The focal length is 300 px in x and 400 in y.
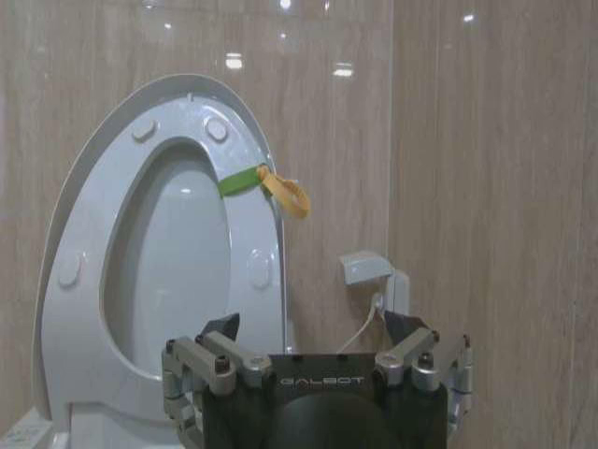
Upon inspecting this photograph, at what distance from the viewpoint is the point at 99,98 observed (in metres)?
0.79

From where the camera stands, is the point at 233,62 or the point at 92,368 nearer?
the point at 92,368

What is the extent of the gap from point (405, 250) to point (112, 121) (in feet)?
2.23

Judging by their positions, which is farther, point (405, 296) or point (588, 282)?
point (405, 296)

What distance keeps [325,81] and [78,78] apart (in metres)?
0.66

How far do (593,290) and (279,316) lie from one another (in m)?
0.37

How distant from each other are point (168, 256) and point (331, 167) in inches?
17.92

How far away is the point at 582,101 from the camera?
314 millimetres

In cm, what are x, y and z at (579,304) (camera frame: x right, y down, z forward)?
(29.4, 6.0, 31.1)

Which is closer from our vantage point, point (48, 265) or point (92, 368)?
point (92, 368)

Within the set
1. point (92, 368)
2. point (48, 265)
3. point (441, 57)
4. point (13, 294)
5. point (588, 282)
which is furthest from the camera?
point (13, 294)

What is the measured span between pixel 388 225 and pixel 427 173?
0.18m

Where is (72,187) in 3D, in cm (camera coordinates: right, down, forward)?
(-39.3, -5.3, 50.6)

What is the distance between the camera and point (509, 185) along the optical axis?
415 mm

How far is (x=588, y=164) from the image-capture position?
1.006ft

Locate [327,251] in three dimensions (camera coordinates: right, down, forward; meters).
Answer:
(0.069, 0.044, 0.807)

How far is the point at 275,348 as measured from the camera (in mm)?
457

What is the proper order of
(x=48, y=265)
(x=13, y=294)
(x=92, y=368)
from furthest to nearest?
(x=13, y=294), (x=48, y=265), (x=92, y=368)

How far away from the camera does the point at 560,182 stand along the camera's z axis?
337 millimetres

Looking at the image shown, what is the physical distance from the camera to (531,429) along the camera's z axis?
0.37 m

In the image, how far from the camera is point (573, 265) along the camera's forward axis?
31.9 centimetres

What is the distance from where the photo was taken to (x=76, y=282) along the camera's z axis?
1.493 feet

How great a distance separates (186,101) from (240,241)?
0.794ft
